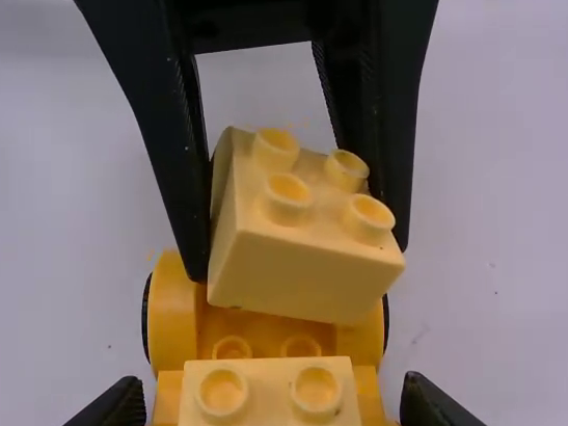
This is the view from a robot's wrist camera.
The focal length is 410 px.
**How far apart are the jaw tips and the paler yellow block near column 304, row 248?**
4.3 centimeters

